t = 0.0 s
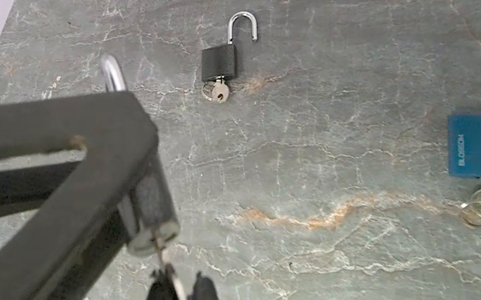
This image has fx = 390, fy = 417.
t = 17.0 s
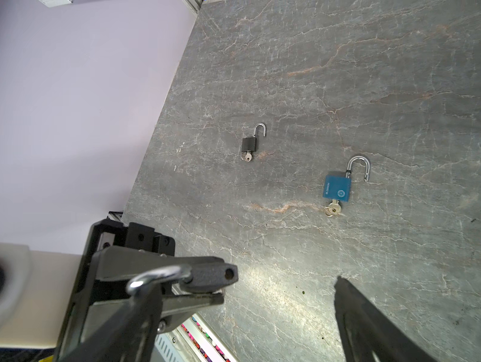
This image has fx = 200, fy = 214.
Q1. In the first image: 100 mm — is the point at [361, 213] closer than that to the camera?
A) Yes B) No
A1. B

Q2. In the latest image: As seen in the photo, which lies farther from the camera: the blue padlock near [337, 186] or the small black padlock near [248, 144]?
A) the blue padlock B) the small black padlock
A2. B

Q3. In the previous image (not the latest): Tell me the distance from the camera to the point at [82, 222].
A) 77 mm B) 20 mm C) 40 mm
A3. A

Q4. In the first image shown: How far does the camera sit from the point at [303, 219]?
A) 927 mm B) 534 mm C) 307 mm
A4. C

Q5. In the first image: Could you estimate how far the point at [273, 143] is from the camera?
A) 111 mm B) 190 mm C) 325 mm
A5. C

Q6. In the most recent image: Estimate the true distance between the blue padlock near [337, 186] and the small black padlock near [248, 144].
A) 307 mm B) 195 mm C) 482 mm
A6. B

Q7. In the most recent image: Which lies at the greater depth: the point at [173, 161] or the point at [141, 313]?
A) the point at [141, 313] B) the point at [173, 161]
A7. B

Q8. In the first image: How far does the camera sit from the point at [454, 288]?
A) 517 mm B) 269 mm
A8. B

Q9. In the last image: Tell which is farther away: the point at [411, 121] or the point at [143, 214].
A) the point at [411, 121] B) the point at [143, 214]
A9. B

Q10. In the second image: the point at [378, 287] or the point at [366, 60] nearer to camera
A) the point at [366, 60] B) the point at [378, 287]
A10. B

